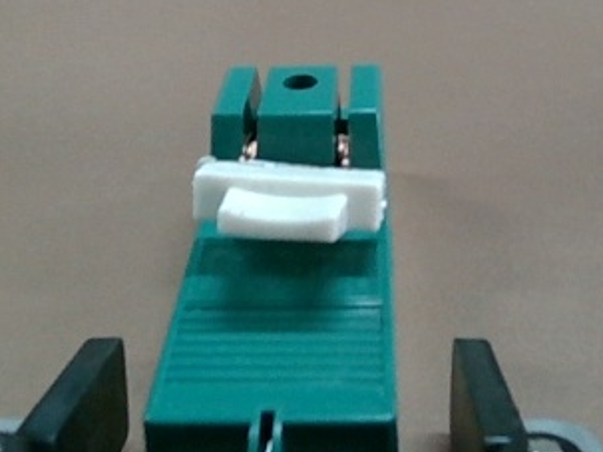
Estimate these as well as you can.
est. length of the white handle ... 3.8 cm
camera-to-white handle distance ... 15.0 cm
